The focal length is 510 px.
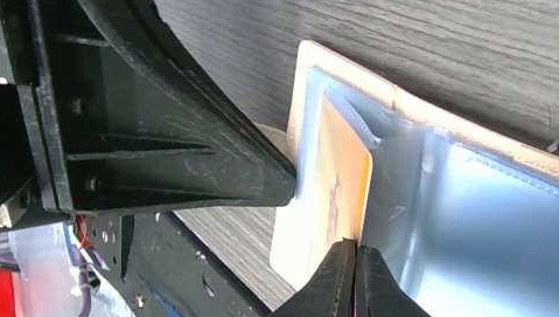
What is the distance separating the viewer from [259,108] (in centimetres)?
23.1

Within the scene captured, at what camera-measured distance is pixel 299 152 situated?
0.665 ft

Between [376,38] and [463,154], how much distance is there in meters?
0.054

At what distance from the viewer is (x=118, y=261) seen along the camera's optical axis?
15.01 inches

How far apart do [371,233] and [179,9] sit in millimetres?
172

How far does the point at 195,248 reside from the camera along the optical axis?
299 millimetres

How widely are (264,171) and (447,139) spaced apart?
74 mm

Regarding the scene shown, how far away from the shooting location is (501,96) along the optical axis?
0.135m

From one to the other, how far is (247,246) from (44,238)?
398 mm

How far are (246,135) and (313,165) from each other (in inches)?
1.07

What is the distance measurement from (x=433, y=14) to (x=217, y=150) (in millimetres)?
88

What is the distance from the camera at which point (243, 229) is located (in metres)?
0.256

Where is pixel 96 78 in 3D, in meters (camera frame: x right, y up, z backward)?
(-0.058, 0.025, -0.176)

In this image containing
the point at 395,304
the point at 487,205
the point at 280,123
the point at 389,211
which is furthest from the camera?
the point at 280,123

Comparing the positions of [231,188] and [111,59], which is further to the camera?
[231,188]

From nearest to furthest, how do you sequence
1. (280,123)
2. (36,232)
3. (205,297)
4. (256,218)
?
(280,123)
(256,218)
(205,297)
(36,232)

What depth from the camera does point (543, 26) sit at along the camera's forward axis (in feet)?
0.404

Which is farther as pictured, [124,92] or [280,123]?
[280,123]

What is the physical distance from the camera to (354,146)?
0.165 metres

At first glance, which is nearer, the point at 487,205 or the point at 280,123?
the point at 487,205

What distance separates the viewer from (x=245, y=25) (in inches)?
9.13

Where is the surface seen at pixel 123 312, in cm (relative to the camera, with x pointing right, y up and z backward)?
(-11.9, -11.9, -40.4)

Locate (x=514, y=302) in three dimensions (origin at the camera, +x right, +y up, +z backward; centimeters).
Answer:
(6.4, -3.9, -12.8)
